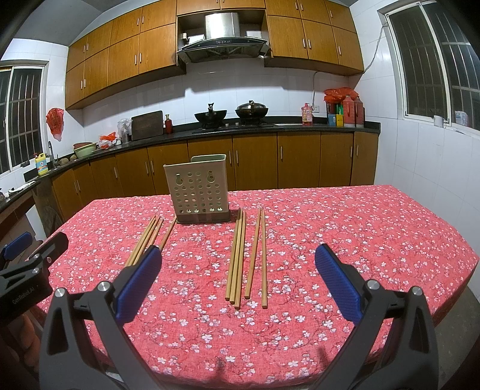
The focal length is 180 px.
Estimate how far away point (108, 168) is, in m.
1.48
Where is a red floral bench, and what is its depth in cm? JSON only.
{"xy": [360, 228], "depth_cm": 34.3}
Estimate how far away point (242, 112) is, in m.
1.62
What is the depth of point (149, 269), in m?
0.09
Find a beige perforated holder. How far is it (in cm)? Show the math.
Position in the image: (199, 192)
Opposite edges: (194, 156), (200, 223)
Size in pixels = sqrt((200 - 194)^2 + (223 - 156)^2) = 67 px
Actual size: about 15.7 cm
Distance = focal length * actual size / size in pixels = 180 * 15.7 / 67 = 42.2 cm
